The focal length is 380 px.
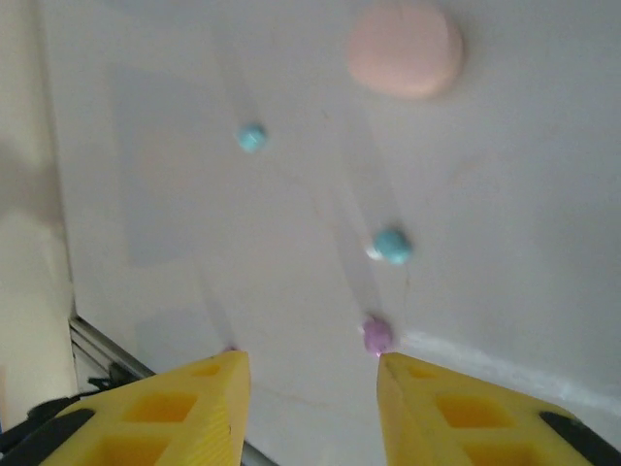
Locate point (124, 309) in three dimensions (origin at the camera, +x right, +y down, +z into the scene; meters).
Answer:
(-0.260, 0.108, 0.535)

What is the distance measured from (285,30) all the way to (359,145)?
102mm

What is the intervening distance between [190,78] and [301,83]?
0.141 m

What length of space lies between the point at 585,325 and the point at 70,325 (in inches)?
32.59

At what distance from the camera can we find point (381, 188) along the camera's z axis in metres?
0.228

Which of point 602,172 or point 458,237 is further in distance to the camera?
point 458,237

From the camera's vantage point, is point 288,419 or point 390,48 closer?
point 390,48

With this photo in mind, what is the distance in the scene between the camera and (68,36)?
537mm

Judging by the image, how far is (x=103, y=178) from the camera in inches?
20.50

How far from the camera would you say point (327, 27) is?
23.8cm

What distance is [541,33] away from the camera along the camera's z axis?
163mm

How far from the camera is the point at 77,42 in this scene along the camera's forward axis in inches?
20.36

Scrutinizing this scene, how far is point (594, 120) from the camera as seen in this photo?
0.510 ft

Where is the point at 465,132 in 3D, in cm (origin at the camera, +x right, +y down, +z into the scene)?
(7.9, -5.1, 19.1)

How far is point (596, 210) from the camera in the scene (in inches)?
6.26

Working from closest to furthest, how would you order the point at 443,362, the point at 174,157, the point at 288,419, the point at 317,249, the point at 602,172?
the point at 602,172 < the point at 443,362 < the point at 317,249 < the point at 288,419 < the point at 174,157

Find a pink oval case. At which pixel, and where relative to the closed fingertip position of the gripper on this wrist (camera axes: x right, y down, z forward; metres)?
(405, 49), offset (0.044, -0.121, 0.086)

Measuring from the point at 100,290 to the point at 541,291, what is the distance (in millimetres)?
608
